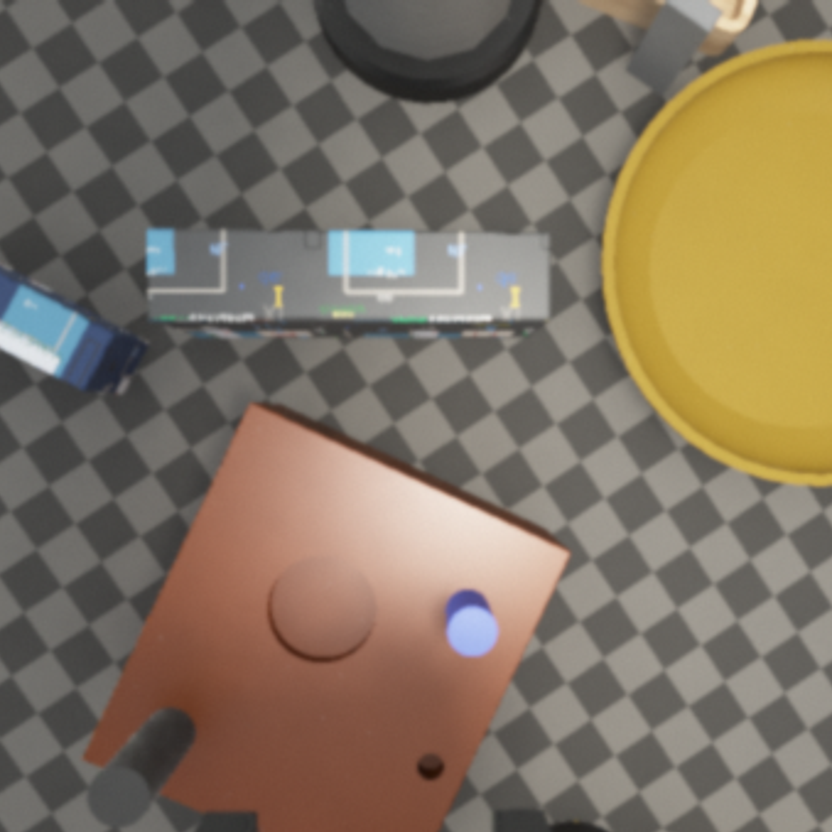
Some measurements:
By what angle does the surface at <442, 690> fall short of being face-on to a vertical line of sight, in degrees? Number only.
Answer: 0
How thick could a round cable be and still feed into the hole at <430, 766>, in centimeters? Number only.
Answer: 1
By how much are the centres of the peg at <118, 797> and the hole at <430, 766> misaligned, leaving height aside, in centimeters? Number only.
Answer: 9
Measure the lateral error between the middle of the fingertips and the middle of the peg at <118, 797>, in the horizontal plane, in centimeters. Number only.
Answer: 9
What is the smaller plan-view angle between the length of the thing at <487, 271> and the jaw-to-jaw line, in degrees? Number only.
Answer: 1
